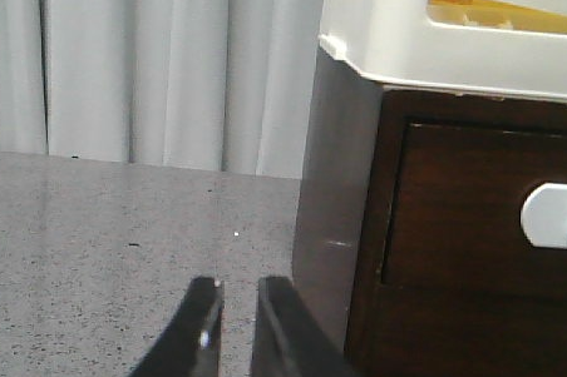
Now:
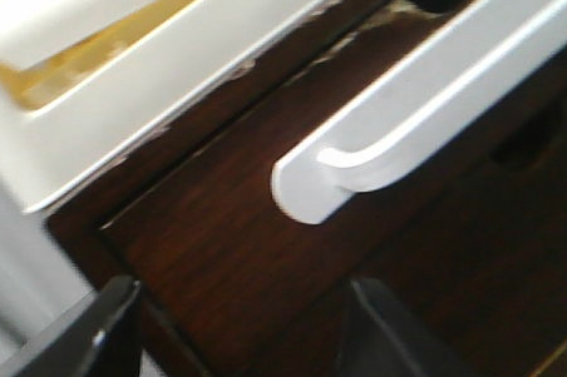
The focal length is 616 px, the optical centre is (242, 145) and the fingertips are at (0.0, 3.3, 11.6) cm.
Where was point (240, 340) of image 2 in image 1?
[416, 267]
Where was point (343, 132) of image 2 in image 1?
out of view
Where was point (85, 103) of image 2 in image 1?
[466, 41]
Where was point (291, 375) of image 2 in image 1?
[419, 317]
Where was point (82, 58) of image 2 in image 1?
[480, 12]
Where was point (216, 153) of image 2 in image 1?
[516, 141]
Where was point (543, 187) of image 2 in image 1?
out of view
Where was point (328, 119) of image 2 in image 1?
out of view
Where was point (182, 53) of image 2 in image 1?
[548, 62]
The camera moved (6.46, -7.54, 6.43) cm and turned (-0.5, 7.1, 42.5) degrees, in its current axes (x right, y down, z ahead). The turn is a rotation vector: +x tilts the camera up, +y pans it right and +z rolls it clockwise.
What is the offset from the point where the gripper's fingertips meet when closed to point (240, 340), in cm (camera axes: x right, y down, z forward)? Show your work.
Match in image 1: (416, 267)
Lens distortion: small
With the camera's turn undone = (416, 267) rotated by (0.5, -7.1, -42.5) degrees = (375, 140)
Parallax in y = 140 - 340 = -200 px
Pixels from centre = 140 - 145 = -5 px
Depth = (focal length * move down - pixels from centre * move ahead) / parallax = (616 * (-7.54) - (-5) * 6.43) / (-200) = (-4644.64 - (-32.15)) / (-200) = -4612.49 / (-200) = 23.1 cm
Right of the camera = (x - centre x) * depth / focal length = (240 - 242) * 23.1 / 616 = -0.1 cm
Down from the camera = (y - centre y) * depth / focal length = (340 - 145) * 23.1 / 616 = 7.3 cm
Offset = (right, down, depth) - fingertips = (-0.1, 7.3, 23.1) - (0.0, 3.3, 11.6) = (-0.1, 4.0, 11.5) cm
If I closed now, would that point be between the fingertips? no
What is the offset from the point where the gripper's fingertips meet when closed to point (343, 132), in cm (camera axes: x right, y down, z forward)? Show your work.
Match in image 1: out of view, so can't triangulate
Depth by eye: about 22.6 cm
Right of the camera = (x - centre x) * depth / focal length = (343 - 242) * 22.6 / 616 = 3.7 cm
Down from the camera = (y - centre y) * depth / focal length = (132 - 145) * 22.6 / 616 = -0.5 cm
Offset = (right, down, depth) - fingertips = (3.7, -0.5, 22.6) - (0.0, 3.3, 11.6) = (3.7, -3.8, 11.0) cm
If I closed now, would that point be between the fingertips? no
